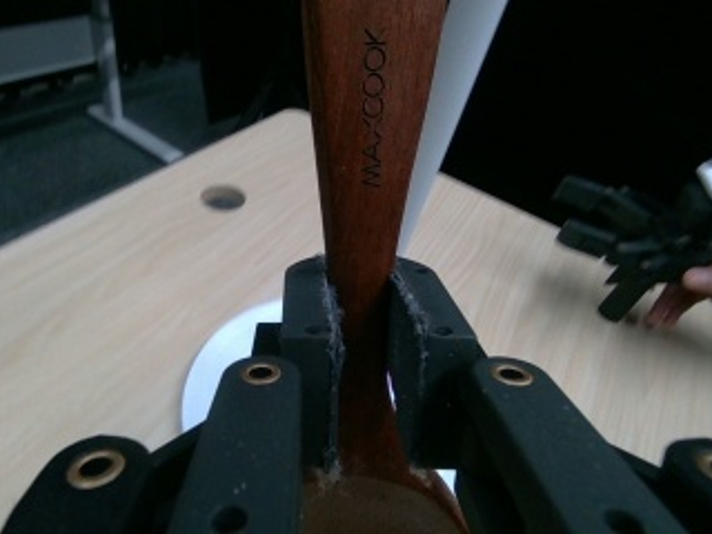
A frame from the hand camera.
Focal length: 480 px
Q1. Estimate how far from the lens point column 417, row 274 is.
Options: 216 mm | 99 mm
A1. 99 mm

Q2. Estimate how far from the lens point column 174, row 96 is.
Options: 2095 mm | 3720 mm
A2. 2095 mm

Q3. Estimate how far from the lens the handle seen at column 374, row 145 is.
Options: 84 mm | 158 mm | 44 mm
A3. 84 mm

Q4. Estimate how far from the lens point column 150, row 63 is.
Options: 3502 mm | 1455 mm | 2258 mm
A4. 2258 mm

Q5. Estimate how far from the lens point column 21, row 321 is.
Options: 159 mm | 237 mm | 352 mm | 524 mm
A5. 352 mm

Q6. Estimate how far from the lens point column 147, row 274 is.
Options: 417 mm | 234 mm | 745 mm
A6. 417 mm

Q7. Let me know the depth of point column 292, row 430.
Options: 16 mm | 115 mm | 31 mm | 60 mm
A7. 60 mm

Q8. how far away is point column 174, row 96 from the handle seen at column 374, row 145
Options: 720 mm | 1285 mm | 2294 mm
A8. 2294 mm

